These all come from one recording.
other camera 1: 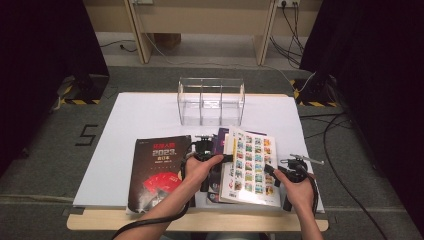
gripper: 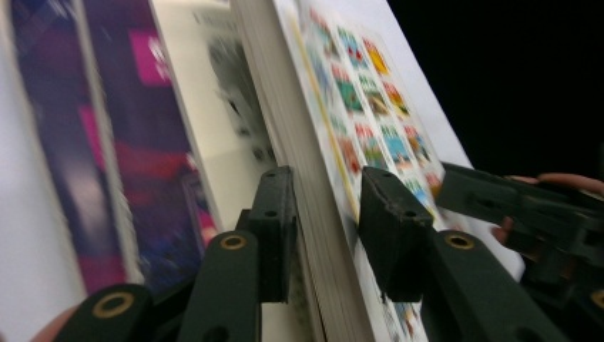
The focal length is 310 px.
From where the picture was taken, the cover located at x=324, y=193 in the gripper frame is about 10.6 cm away.
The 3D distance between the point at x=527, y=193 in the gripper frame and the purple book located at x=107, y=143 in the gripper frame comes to 21.8 cm.
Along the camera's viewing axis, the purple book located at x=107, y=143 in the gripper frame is 11.1 cm out.
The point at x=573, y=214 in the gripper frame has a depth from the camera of 16.9 cm.
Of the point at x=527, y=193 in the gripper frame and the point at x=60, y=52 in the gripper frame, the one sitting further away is the point at x=527, y=193 in the gripper frame.
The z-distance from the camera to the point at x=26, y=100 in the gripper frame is 10.1 cm.
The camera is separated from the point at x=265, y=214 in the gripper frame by 7.6 cm.
